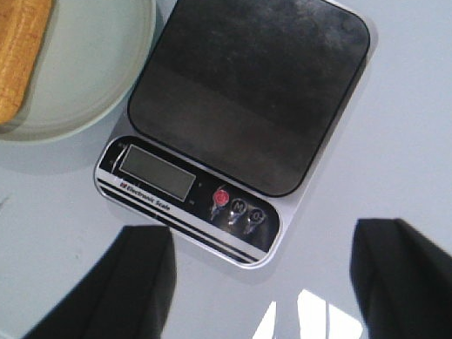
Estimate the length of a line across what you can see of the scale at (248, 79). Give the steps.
Actual span ~ 13.9 cm
Opposite edges: (145, 64), (321, 151)
Span in the image = sqrt((321 - 145)**2 + (151 - 64)**2) = 196 px
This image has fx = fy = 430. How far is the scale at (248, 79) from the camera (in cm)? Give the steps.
Distance from the camera = focal length * actual span / span in the image = 430 * 13.9 / 196 = 30.5 cm
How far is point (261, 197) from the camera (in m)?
0.311
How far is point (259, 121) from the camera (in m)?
0.300
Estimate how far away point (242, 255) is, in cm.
31.0
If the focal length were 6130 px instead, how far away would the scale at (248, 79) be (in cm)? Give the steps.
Distance from the camera = focal length * actual span / span in the image = 6130 * 13.9 / 196 = 434.7 cm
